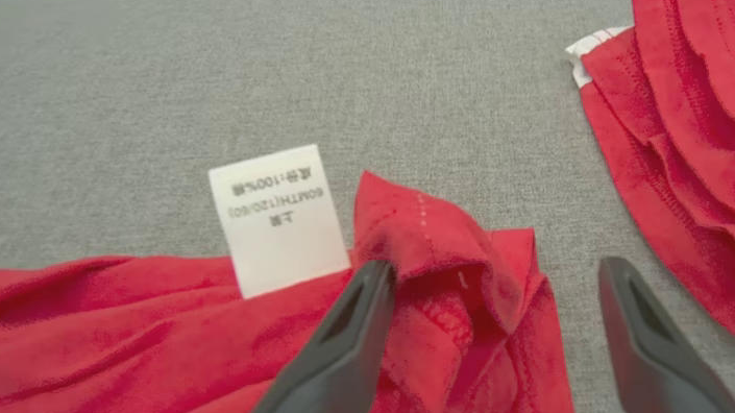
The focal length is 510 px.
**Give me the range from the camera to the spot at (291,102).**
About 23.3 cm

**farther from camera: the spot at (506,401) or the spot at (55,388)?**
The spot at (55,388)

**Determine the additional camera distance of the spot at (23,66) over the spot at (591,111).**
About 12.0 cm

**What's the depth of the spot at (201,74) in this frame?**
About 26.3 cm

